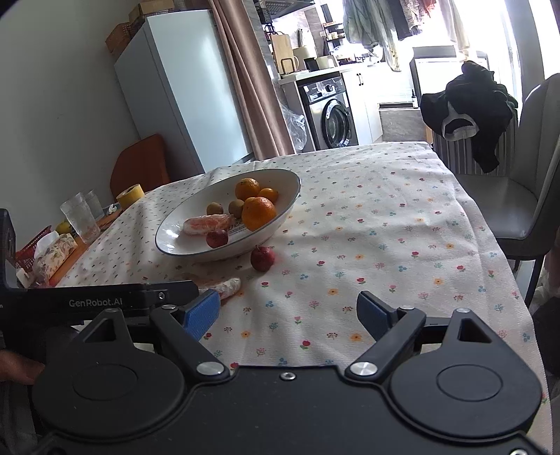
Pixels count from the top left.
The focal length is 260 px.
Operator: What's the range from the camera to the surface at column 474, row 331?
Robot: About 0.07 m from the camera.
Operator: What's the range from the camera to the surface at column 422, row 73?
Robot: About 1.98 m from the camera.
Operator: What's the range from the camera to the surface at column 313, row 92?
Robot: About 1.60 m from the camera.
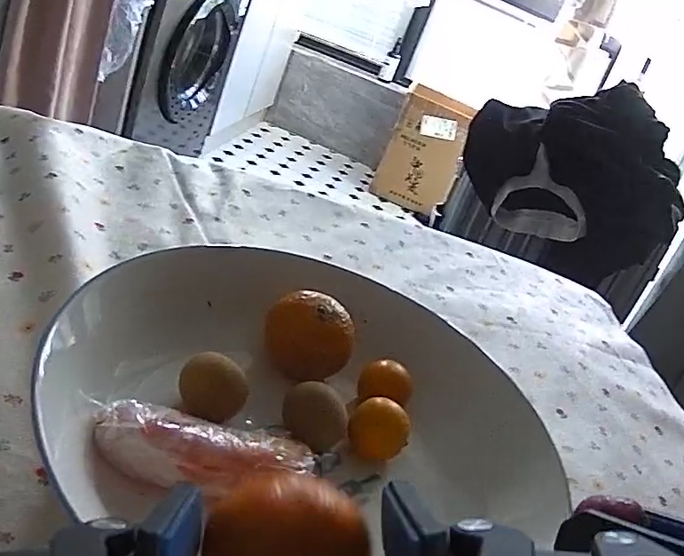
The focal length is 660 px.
Operator: What's the range from the camera to the surface at column 181, row 87?
Robot: About 1.80 m from the camera.
Operator: What's the range from the camera to the surface at column 255, row 21?
Robot: About 2.12 m from the camera.
Operator: What's the range from the camera to the surface at column 680, row 132?
Robot: About 1.49 m from the camera.
